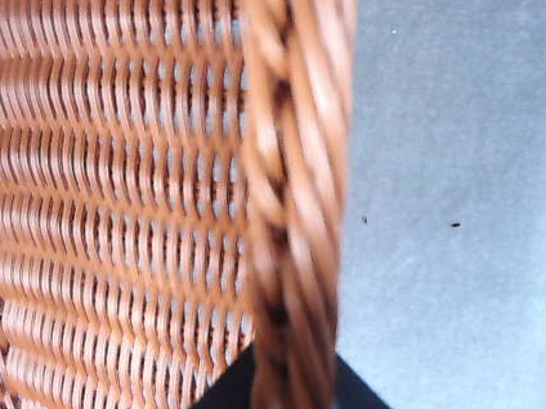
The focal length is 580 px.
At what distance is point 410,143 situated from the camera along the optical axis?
1.134 ft

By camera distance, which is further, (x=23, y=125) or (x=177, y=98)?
(x=23, y=125)

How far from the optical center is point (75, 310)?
211 mm

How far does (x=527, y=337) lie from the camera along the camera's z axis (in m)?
0.330

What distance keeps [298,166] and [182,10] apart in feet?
0.352

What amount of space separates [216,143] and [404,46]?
21.3 cm

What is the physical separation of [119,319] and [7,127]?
0.282ft

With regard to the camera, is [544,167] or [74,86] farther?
[544,167]

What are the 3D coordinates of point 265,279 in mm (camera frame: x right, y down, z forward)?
(-1, 12, 90)

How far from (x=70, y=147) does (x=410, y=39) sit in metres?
0.221

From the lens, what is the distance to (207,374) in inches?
7.08

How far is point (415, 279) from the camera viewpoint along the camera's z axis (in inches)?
13.50

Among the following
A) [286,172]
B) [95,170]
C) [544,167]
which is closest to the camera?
[286,172]

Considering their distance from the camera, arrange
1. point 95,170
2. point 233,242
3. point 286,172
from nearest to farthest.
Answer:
point 286,172, point 233,242, point 95,170

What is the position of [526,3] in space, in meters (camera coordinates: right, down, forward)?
(0.144, -0.115, 0.335)

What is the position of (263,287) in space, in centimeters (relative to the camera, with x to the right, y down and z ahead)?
(-0.2, 1.3, 9.0)

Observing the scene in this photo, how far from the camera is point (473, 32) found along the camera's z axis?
0.340 m

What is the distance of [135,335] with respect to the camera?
197mm

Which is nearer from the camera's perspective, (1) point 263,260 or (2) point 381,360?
(1) point 263,260

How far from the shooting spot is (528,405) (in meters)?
0.329

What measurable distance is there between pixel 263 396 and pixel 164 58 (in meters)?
0.119

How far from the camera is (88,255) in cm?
20.6

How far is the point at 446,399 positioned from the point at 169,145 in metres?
0.246
